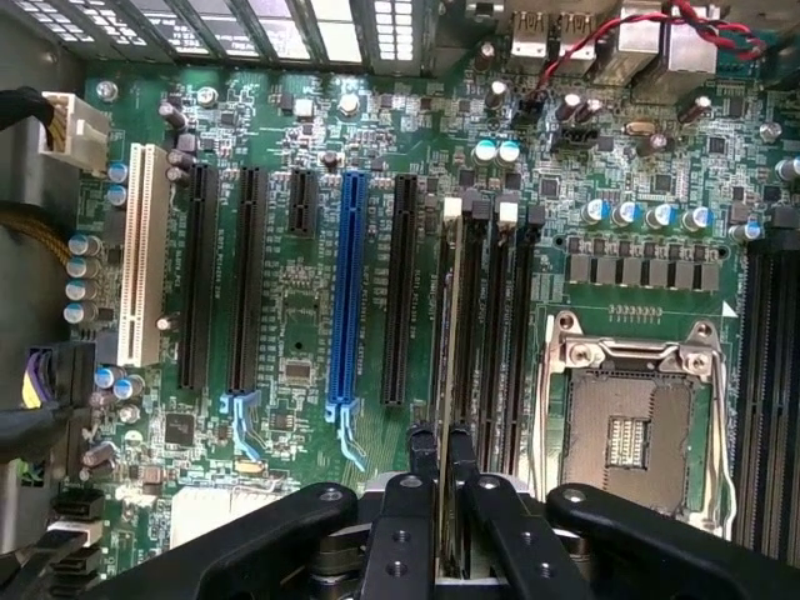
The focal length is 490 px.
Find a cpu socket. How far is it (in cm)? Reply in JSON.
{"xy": [631, 426], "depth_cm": 19.6}
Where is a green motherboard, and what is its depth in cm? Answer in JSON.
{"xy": [301, 314], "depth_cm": 20.1}
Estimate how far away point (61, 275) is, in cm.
20.0
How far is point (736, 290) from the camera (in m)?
0.20
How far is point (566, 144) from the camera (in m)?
0.19
